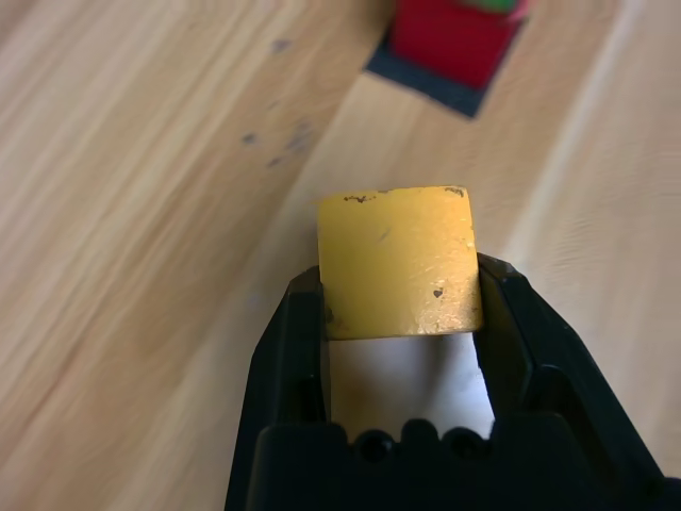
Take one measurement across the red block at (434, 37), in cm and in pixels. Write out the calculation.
Real span ~ 4.2 cm
Endpoints: (393, 29), (503, 52)
Apparent span = sqrt((503 - 393)**2 + (52 - 29)**2) = 112 px
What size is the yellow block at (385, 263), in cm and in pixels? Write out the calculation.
Real span ~ 4.0 cm
Endpoints: (320, 267), (475, 258)
Apparent span = sqrt((475 - 320)**2 + (267 - 258)**2) = 155 px
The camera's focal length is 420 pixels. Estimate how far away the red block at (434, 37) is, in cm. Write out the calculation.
Distance = focal length * real span / apparent span = 420 * 4.2 / 112 = 15.8 cm
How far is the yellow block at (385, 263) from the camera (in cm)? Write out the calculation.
Distance = focal length * real span / apparent span = 420 * 4.0 / 155 = 10.8 cm
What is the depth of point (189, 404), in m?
0.143
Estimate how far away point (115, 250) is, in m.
0.155
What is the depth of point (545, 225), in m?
0.156
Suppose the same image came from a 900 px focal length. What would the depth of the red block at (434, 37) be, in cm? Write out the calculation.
Distance = focal length * real span / apparent span = 900 * 4.2 / 112 = 33.8 cm
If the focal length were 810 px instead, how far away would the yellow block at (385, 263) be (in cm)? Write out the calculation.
Distance = focal length * real span / apparent span = 810 * 4.0 / 155 = 20.9 cm
